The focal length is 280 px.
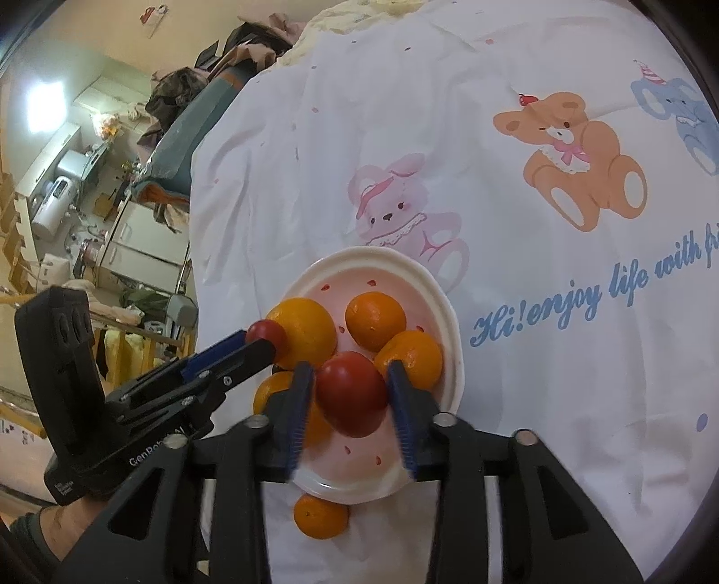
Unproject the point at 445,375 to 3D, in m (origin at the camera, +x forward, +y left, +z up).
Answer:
(0.150, -0.056, -0.044)

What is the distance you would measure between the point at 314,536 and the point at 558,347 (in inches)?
8.49

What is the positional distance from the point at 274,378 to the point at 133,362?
178.9cm

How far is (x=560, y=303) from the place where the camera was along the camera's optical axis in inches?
4.60

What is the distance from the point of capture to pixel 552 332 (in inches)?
4.57

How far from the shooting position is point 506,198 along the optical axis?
0.157 meters

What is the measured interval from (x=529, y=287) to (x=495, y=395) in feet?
0.213

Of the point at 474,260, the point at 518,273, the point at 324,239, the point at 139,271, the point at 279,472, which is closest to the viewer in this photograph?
the point at 279,472

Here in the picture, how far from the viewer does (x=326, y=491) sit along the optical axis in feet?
0.547

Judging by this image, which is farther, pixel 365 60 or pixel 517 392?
pixel 365 60

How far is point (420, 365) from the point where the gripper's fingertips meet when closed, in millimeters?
43

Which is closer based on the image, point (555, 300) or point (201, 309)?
point (555, 300)

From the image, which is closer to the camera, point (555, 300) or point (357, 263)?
point (555, 300)

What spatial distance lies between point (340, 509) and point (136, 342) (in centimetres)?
201.8

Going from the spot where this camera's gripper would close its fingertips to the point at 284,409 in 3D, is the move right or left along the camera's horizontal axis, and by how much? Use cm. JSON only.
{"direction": "left", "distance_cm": 2.3}

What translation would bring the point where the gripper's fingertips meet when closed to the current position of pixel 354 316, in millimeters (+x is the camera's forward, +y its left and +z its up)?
(58, -2, 24)

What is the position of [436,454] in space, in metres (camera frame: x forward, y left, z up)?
(0.067, -0.025, -0.044)

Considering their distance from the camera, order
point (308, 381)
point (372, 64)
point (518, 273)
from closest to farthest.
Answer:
1. point (308, 381)
2. point (518, 273)
3. point (372, 64)

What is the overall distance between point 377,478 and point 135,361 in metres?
1.867

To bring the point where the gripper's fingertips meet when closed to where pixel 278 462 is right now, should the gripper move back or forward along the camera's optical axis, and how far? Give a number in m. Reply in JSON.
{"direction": "back", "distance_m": 0.063}

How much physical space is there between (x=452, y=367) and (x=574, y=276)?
0.293 ft

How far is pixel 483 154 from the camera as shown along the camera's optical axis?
0.177 metres

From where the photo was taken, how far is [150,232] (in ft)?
6.651

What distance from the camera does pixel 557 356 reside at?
0.367 ft

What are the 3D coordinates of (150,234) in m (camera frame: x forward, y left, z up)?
(2.024, 1.821, 0.591)

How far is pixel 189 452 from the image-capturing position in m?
0.064

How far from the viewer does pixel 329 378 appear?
0.107 metres
